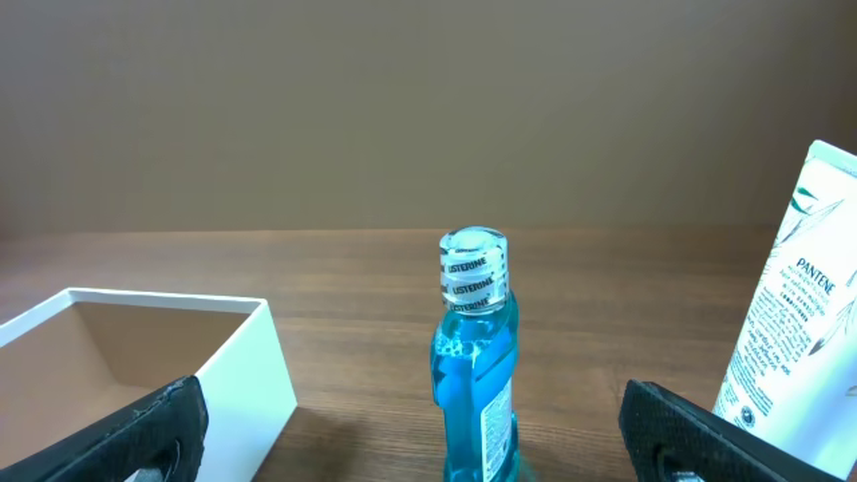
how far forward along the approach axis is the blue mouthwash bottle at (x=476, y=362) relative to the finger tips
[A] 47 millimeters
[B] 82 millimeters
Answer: [B] 82 millimeters
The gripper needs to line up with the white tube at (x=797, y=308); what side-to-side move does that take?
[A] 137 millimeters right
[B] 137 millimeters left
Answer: [A] 137 millimeters right
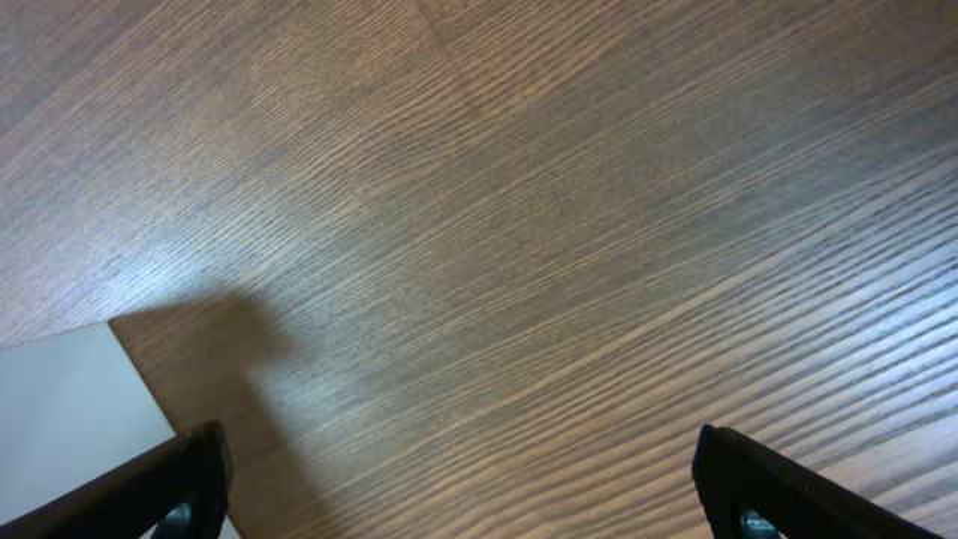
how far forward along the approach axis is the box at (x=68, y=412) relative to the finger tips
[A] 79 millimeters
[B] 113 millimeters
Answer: [B] 113 millimeters
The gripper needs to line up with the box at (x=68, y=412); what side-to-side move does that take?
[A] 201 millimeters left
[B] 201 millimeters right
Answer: [A] 201 millimeters left
